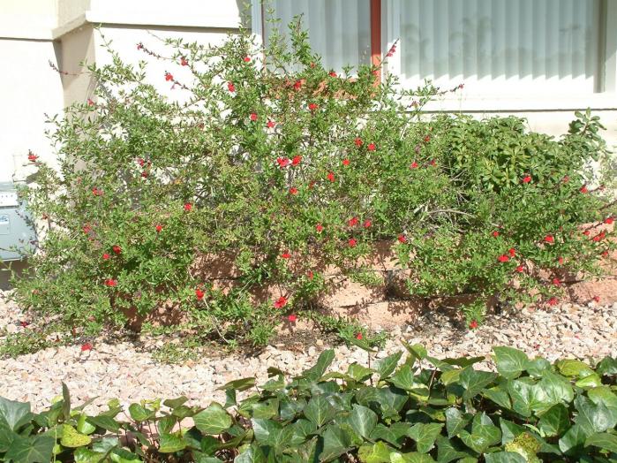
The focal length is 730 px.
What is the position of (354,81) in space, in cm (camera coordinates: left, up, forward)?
(-27, 88, 430)

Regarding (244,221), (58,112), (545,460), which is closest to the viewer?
(545,460)

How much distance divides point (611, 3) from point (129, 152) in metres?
4.43

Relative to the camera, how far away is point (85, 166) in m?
4.64

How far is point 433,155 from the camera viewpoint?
14.0 feet

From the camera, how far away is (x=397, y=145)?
13.8ft

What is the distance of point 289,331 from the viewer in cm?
411

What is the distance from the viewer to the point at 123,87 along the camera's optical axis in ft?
14.4

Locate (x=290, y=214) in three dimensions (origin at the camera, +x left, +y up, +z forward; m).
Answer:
(0.09, 0.09, 3.89)

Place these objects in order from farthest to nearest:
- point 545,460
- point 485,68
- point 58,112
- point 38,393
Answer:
point 485,68 → point 58,112 → point 38,393 → point 545,460

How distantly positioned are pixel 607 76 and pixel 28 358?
16.7 feet

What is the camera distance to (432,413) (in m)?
2.10

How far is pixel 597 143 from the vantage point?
5538 millimetres

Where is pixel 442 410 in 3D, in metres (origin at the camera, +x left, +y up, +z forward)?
(-0.39, -0.52, 2.12)

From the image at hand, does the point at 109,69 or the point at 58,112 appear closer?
the point at 109,69

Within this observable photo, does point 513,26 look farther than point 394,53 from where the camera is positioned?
Yes

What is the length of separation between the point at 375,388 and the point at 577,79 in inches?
197

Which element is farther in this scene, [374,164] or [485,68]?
[485,68]

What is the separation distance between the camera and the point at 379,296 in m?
4.27

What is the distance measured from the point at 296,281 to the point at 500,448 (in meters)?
2.11

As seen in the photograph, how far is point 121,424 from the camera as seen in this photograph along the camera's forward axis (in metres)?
2.15

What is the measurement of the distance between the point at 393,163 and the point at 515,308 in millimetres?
1207

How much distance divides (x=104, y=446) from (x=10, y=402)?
0.29 meters
